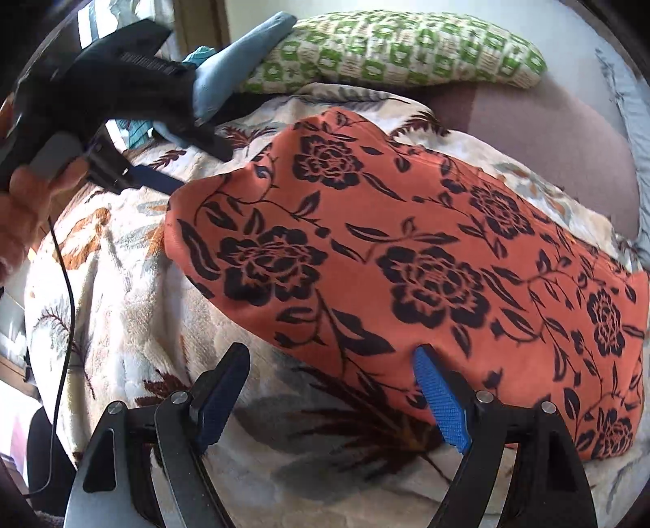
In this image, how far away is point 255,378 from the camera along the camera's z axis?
0.143 metres

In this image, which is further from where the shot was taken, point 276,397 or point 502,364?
point 276,397

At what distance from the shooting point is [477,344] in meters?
0.118

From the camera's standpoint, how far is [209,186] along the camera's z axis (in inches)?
6.24

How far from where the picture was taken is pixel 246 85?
13.47 inches

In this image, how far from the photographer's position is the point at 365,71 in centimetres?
31.1

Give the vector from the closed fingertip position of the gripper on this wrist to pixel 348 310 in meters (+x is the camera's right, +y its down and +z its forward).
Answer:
(0.009, -0.019, 0.001)

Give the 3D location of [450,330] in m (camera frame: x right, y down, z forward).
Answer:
(0.066, 0.029, 0.122)

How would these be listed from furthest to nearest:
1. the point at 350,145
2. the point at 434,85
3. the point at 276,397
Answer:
the point at 434,85 > the point at 350,145 > the point at 276,397

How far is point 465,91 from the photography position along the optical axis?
12.29 inches

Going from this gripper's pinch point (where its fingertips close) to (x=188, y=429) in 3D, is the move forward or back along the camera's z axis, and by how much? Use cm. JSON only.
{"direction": "back", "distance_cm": 7.4}

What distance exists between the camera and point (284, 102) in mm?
357

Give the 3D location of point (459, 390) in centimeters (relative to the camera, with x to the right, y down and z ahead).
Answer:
(4.6, 4.0, 7.4)

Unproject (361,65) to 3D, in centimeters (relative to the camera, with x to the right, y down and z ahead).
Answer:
(5.4, -35.2, 30.2)

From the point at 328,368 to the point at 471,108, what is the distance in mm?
487

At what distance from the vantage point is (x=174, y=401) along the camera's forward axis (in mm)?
64

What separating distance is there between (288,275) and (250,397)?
7.9 centimetres

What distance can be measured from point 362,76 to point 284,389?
0.458 meters

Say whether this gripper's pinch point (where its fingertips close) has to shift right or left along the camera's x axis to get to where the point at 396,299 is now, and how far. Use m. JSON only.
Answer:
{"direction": "right", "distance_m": 0.036}

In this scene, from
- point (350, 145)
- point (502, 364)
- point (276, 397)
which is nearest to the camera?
point (502, 364)

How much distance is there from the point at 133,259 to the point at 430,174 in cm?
30.4

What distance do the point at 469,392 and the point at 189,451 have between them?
0.090 m

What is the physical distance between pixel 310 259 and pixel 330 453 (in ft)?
0.383

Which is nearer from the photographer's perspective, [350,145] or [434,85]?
[350,145]

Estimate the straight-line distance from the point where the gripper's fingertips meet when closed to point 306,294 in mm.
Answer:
31

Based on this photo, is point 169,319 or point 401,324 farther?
point 169,319

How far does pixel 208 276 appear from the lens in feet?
0.441
